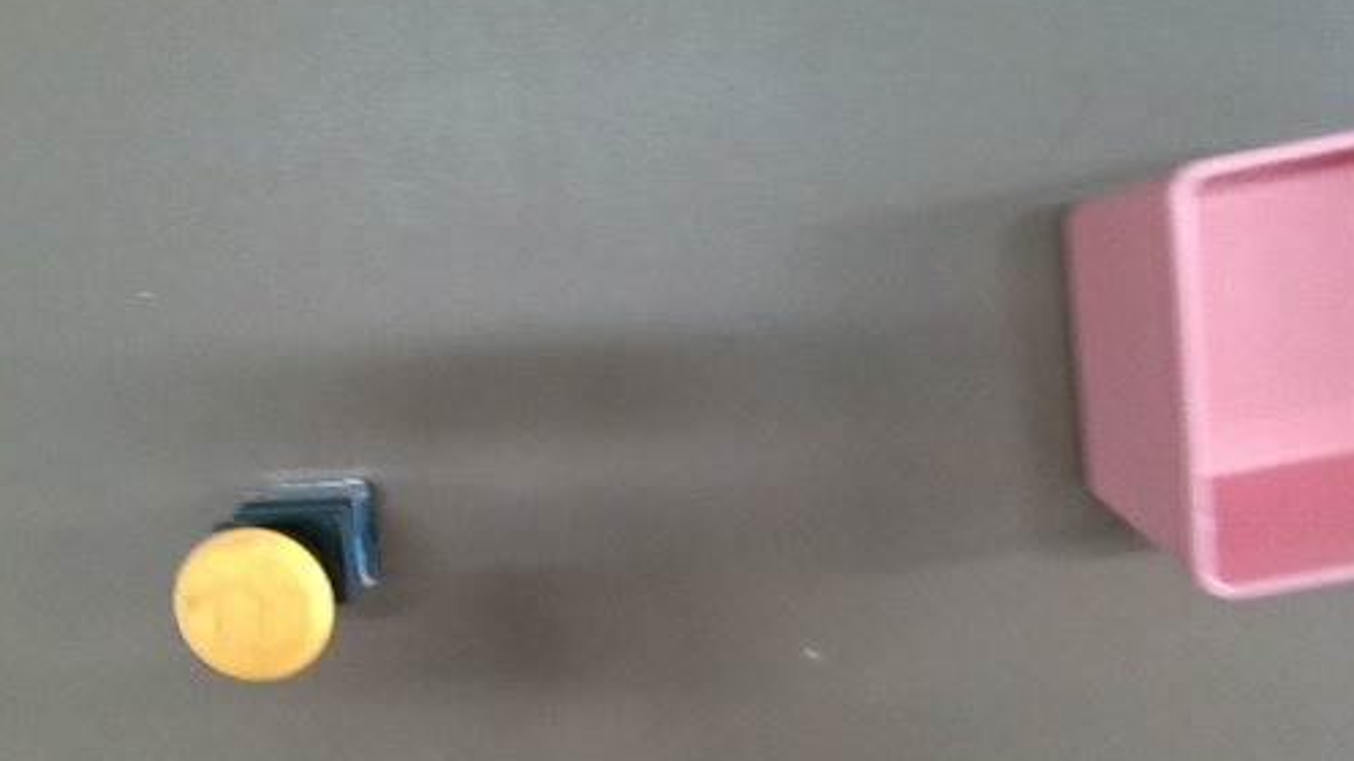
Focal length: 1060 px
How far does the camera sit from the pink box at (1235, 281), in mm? Somewhere near 319 mm.
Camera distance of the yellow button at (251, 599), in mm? About 258 mm.
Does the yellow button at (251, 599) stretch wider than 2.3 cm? yes
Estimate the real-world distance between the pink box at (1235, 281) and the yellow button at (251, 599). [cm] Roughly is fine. 30 cm
